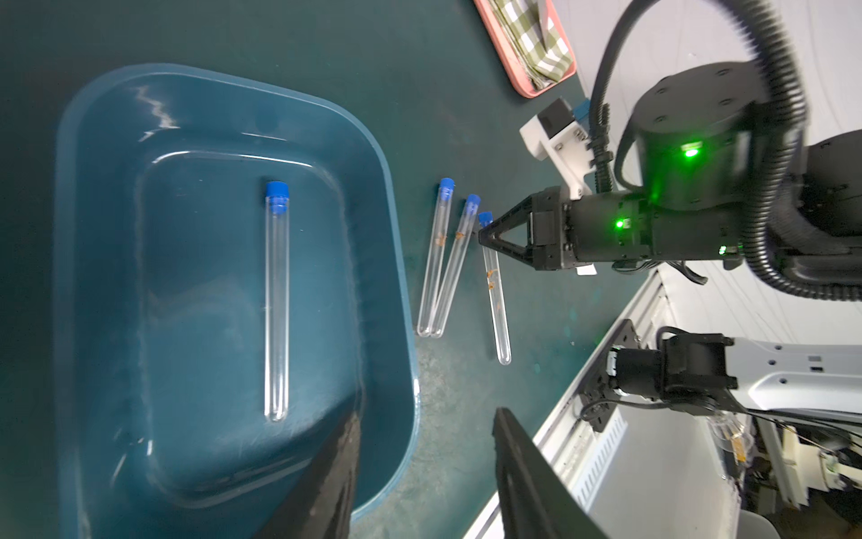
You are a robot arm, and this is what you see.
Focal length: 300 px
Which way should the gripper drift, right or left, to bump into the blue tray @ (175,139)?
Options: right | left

left

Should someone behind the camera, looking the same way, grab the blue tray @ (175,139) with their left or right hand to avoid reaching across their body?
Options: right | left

left

